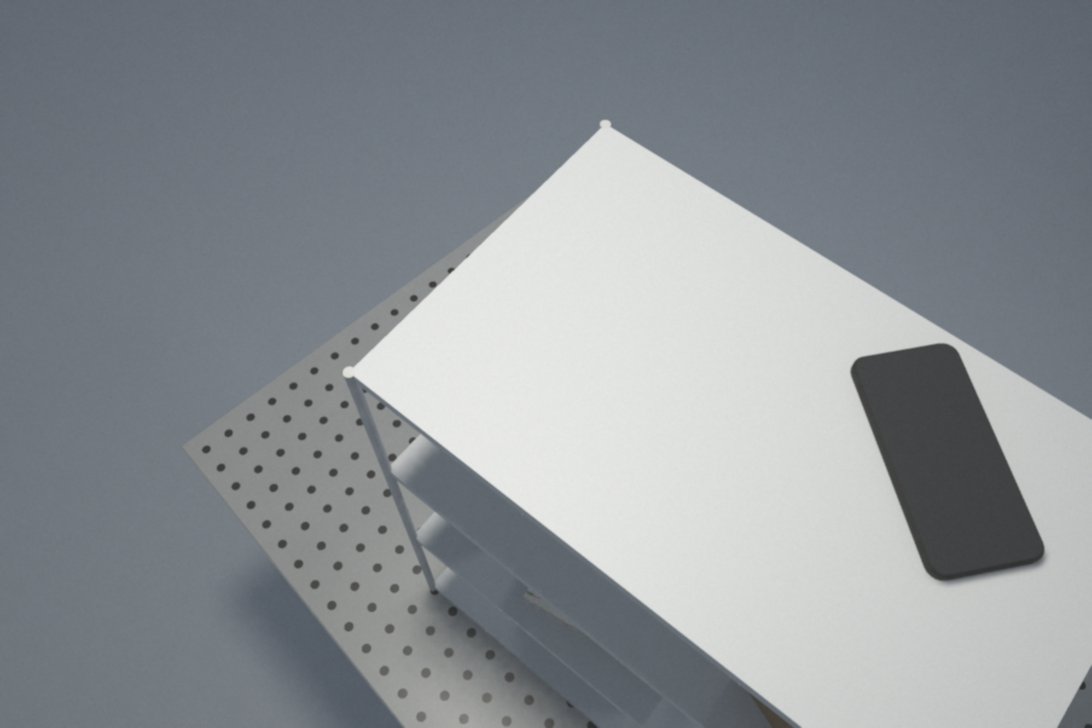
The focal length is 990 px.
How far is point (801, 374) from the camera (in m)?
0.650
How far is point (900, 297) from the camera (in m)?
2.321
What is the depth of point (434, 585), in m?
1.088
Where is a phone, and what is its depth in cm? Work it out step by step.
Position in the image: (945, 463)
Opposite edges: (905, 349), (989, 571)
Size in the image = √((989 - 905)² + (571 - 349)²) = 237 px
Physical size ≈ 14.9 cm
Depth = focal length × physical size / size in the image = 990 × 14.9 / 237 = 62.2 cm
